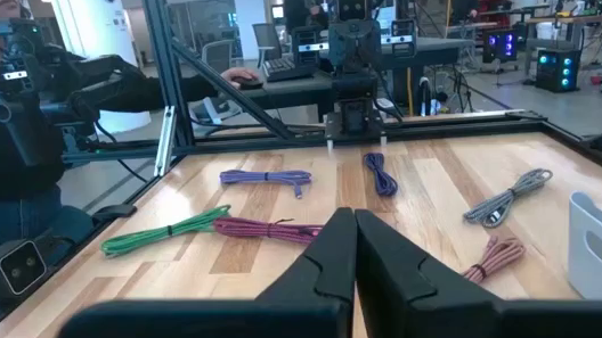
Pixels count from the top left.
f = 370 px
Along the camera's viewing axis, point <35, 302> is 38.0 cm out.
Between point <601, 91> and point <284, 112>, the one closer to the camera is point <284, 112>.
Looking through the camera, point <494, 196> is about 44.6 cm away.
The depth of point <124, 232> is 49.4 cm.
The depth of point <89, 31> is 316.0 cm.
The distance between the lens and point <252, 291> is 35.7 cm.
